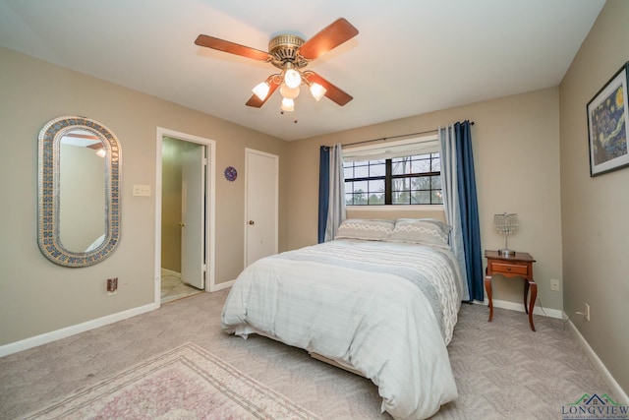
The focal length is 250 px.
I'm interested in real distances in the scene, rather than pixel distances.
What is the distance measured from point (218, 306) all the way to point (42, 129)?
7.57 feet

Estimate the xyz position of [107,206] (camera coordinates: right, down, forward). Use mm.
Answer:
(-2056, -39, 2498)

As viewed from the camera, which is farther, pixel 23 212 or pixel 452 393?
pixel 23 212

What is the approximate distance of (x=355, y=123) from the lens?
147 inches

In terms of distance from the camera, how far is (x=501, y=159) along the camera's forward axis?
2889mm

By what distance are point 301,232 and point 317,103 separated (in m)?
2.26

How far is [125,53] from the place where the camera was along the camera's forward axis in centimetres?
208

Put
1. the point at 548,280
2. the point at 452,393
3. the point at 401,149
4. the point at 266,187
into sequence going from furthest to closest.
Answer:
the point at 266,187 > the point at 401,149 > the point at 548,280 > the point at 452,393

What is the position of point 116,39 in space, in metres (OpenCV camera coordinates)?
(-1.51, -1.29, 1.91)

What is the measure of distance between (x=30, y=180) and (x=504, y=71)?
14.0ft

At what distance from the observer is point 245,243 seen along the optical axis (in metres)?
3.90

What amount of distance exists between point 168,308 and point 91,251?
977 millimetres

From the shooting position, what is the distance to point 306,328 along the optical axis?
5.72ft

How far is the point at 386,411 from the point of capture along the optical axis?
4.42 feet

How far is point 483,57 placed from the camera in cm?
214

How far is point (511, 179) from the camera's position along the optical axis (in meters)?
2.84

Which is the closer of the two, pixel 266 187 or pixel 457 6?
pixel 457 6

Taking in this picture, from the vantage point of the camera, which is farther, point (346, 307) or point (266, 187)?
point (266, 187)

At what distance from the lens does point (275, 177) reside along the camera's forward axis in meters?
4.44

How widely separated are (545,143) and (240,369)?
11.8 ft

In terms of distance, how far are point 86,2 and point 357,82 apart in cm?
209

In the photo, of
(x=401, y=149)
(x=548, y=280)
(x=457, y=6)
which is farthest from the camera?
(x=401, y=149)

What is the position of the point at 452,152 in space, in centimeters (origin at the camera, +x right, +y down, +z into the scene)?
(168, -69, 306)
